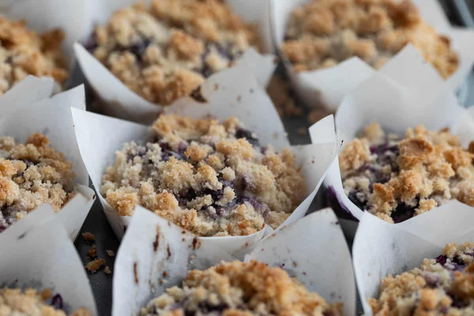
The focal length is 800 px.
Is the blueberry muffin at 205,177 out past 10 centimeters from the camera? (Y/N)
Y
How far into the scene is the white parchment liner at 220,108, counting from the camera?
30.6 centimeters
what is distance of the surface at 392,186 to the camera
27.8 centimeters
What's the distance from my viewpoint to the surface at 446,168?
28.1 centimeters
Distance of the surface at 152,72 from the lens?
31.1 centimeters
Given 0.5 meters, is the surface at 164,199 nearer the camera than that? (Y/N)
Y
